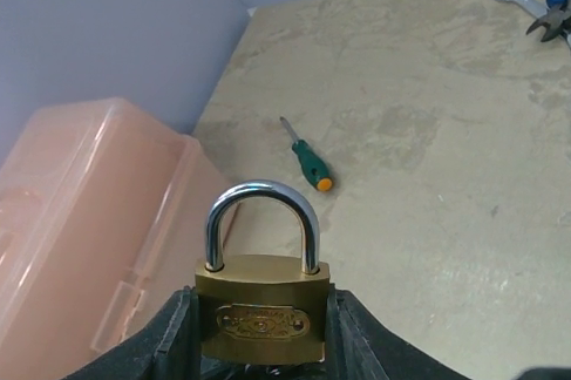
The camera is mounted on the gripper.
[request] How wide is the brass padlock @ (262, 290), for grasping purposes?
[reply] 35 millimeters.
